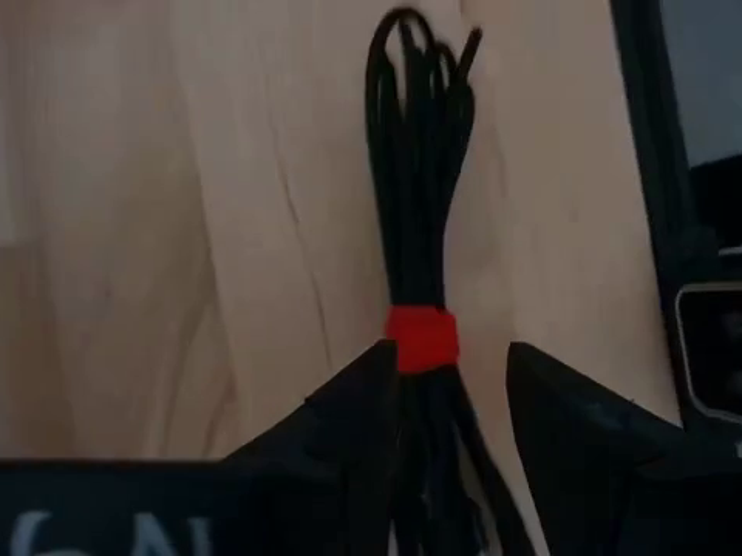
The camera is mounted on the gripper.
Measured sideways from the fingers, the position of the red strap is 0.009 metres left.
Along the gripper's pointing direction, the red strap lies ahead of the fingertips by 0.032 metres.
